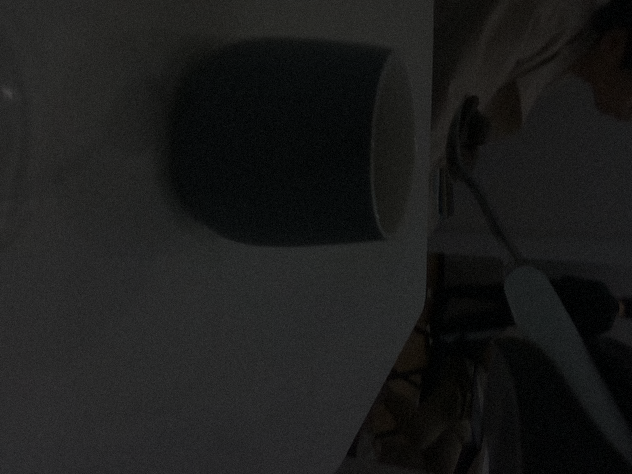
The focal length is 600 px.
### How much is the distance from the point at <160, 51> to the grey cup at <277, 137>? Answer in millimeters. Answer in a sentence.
The distance is about 71 millimetres.

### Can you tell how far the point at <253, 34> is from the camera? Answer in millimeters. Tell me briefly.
Approximately 324 millimetres.

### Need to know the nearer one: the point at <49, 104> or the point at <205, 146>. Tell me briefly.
Going with the point at <49, 104>.

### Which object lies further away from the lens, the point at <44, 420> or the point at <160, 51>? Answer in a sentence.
The farther one is the point at <160, 51>.

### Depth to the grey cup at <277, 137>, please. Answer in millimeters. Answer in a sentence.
The depth is 226 millimetres.

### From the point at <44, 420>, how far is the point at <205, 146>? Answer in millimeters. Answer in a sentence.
It's about 117 millimetres.

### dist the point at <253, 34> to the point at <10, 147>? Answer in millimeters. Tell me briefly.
~168 millimetres

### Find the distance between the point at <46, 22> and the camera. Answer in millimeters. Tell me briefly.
Approximately 200 millimetres.

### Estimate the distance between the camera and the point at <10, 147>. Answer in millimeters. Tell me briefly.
About 190 millimetres.

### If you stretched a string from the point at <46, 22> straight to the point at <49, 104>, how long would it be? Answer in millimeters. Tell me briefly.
approx 26 millimetres

